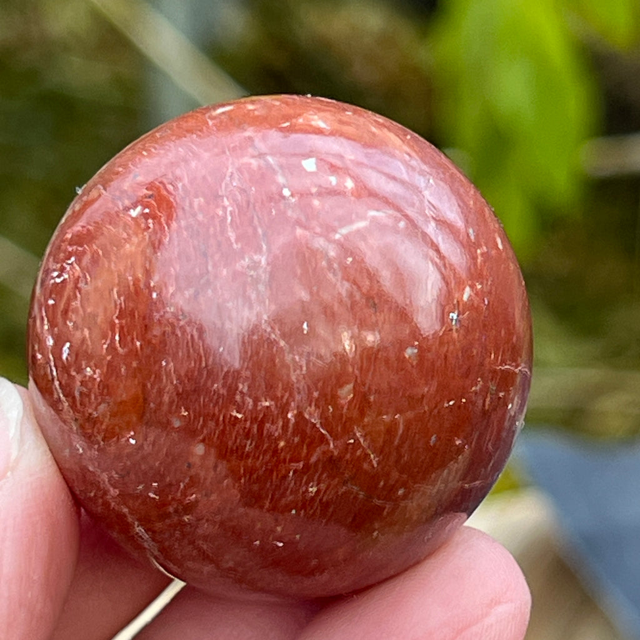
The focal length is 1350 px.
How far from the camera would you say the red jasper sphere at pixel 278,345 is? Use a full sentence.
Seen from the camera, the red jasper sphere at pixel 278,345 lies at a depth of 10.9 cm.
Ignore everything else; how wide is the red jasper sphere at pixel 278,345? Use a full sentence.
The span of the red jasper sphere at pixel 278,345 from edge to edge is 4.2 cm.
